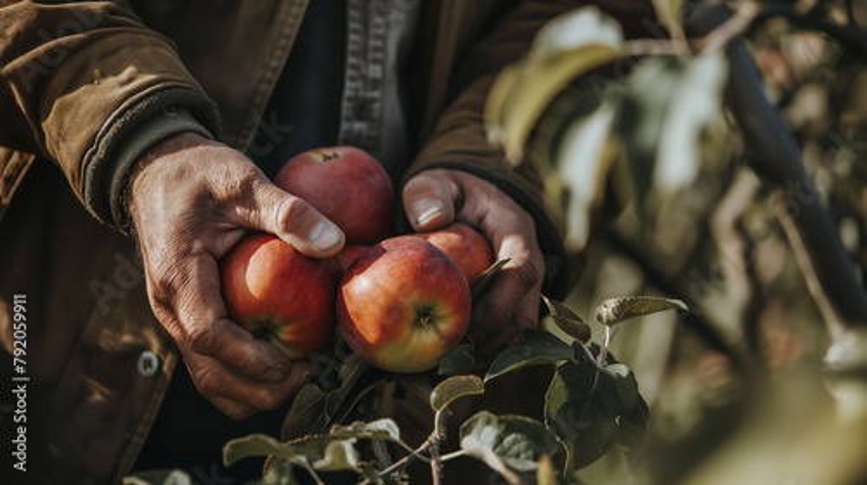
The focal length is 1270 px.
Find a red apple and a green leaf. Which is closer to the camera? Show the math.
Red apple: at (403, 305), depth: about 71.7 cm
Green leaf: at (668, 120), depth: about 53.1 cm
Depths: 53.1 < 71.7
Closer: green leaf
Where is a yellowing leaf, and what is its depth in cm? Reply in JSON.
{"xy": [548, 73], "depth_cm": 57.8}
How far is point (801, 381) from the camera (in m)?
0.424
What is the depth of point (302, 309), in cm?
72.4
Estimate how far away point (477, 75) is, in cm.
99.6
